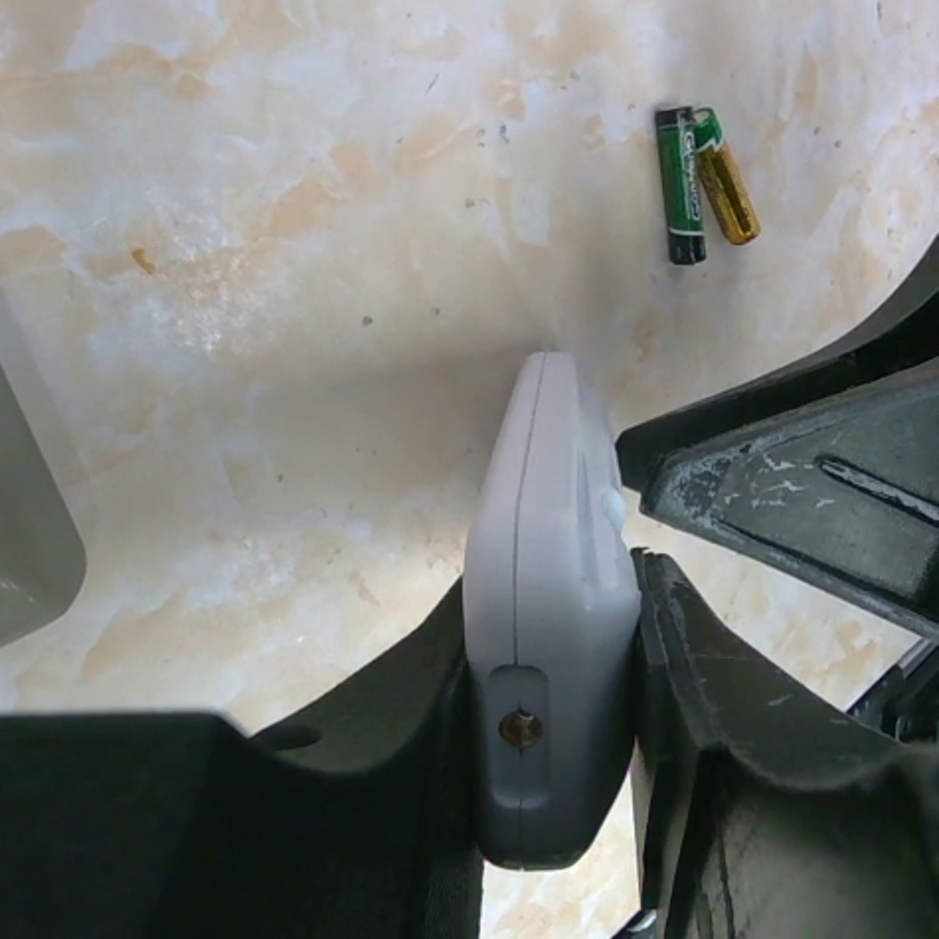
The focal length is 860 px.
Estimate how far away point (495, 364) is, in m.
0.211
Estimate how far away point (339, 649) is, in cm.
19.3
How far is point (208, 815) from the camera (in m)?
0.031
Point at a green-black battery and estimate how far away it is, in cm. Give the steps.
Pixel: (673, 119)
Edges: (673, 109), (687, 263)
Size in pixels = sqrt((687 - 673)^2 + (263 - 109)^2) = 155 px
Real size ≈ 4.2 cm
Distance from the camera = focal length * real size / size in pixels = 860 * 4.2 / 155 = 23.3 cm
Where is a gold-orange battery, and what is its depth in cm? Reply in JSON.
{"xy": [718, 169], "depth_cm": 25.0}
